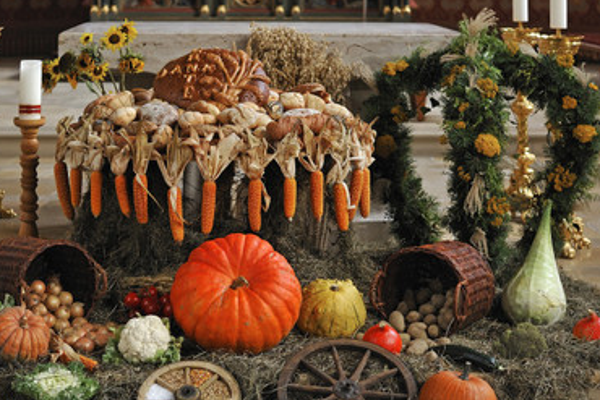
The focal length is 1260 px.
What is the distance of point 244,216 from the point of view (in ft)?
16.9

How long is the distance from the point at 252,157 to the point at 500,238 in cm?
113

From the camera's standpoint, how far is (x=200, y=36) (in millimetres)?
7363

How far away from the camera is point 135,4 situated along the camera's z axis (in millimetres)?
12151

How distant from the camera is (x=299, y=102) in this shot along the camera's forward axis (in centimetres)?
530

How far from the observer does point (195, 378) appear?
4.07 metres

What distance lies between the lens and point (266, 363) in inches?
167

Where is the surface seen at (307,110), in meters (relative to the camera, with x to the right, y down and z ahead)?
(0.03, -0.36, 5.06)

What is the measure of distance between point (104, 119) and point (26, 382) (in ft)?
4.84

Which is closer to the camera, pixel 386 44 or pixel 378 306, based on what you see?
pixel 378 306

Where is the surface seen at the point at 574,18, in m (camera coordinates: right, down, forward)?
(3.47, -2.30, 16.31)

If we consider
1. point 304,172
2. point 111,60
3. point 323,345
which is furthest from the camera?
point 111,60

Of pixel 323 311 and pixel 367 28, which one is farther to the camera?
pixel 367 28

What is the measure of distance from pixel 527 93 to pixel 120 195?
1.80 metres

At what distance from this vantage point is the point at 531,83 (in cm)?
539

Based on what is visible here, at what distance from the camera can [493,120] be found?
16.9 ft

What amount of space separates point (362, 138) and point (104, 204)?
110 cm

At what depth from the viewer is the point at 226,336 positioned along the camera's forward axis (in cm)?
430

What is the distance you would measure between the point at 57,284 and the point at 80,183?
608 mm

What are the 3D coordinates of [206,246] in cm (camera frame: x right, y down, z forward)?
(-33, 17, 452)

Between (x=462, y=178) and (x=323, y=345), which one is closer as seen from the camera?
(x=323, y=345)

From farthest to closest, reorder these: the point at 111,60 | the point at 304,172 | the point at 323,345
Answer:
the point at 111,60 → the point at 304,172 → the point at 323,345

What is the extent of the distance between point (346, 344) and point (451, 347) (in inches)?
15.4
